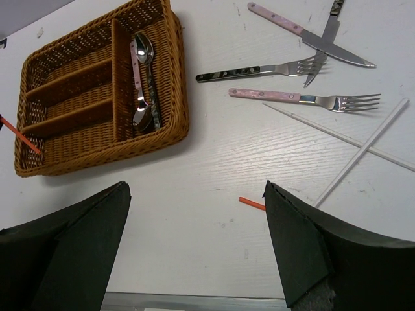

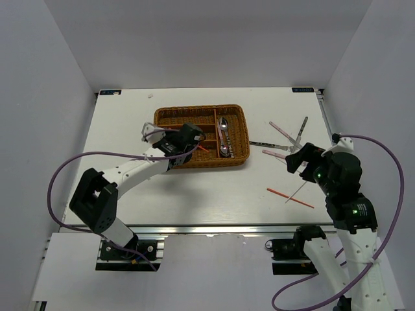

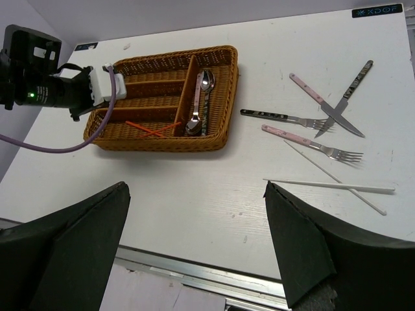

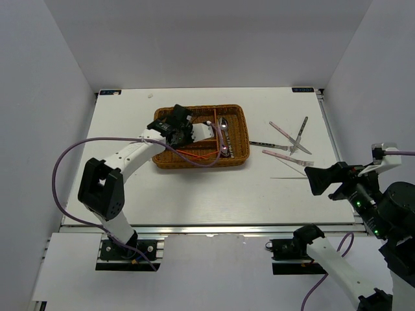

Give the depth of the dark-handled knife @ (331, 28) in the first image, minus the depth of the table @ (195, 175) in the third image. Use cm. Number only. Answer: -21.2
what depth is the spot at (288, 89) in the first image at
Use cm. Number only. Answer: 39.0
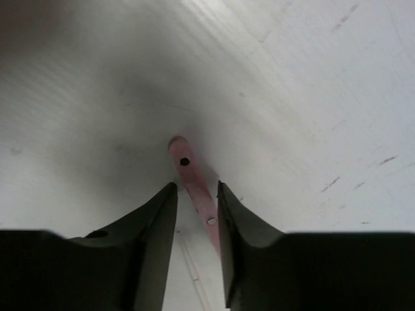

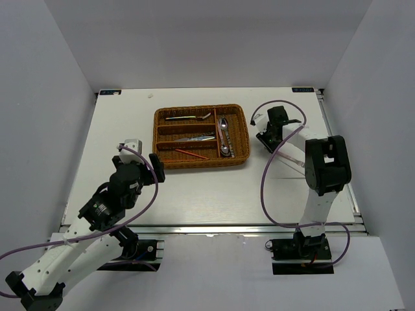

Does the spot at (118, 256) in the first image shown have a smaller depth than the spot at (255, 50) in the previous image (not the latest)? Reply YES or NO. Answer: NO
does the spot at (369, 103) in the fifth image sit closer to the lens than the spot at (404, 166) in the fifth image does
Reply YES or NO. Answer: YES
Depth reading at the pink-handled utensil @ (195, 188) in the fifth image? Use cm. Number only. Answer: 14.7
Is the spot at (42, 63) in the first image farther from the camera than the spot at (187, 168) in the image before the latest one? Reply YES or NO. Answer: YES
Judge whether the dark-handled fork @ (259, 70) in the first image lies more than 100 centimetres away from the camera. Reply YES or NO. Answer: NO
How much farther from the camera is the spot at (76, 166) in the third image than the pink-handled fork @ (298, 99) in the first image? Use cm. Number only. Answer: 34.9
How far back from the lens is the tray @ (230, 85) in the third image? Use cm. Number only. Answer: 60.2
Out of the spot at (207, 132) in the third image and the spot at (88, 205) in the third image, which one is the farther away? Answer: spot at (207, 132) in the third image
